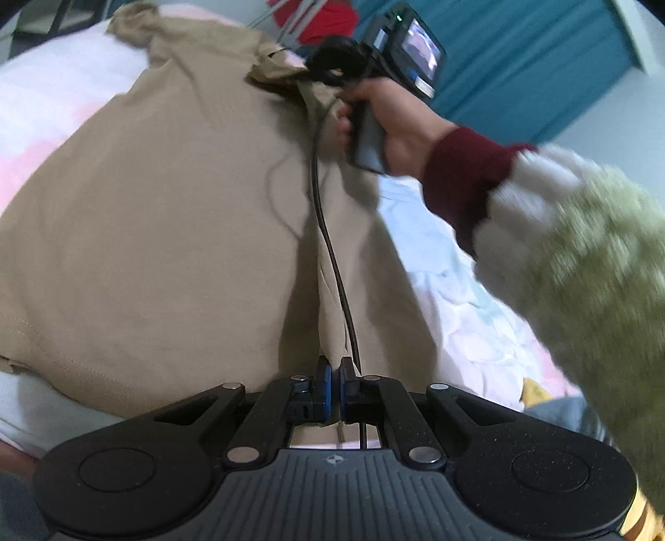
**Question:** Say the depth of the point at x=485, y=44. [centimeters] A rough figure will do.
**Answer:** 115 centimeters

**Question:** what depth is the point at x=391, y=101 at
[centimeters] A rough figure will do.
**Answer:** 23 centimeters

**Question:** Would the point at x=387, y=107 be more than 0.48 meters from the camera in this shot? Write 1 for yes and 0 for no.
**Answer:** 0

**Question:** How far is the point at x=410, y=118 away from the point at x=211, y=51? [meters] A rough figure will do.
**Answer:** 0.28 meters

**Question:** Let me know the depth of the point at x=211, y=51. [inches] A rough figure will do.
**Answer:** 11 inches

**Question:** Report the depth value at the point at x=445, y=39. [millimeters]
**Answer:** 1156 millimeters

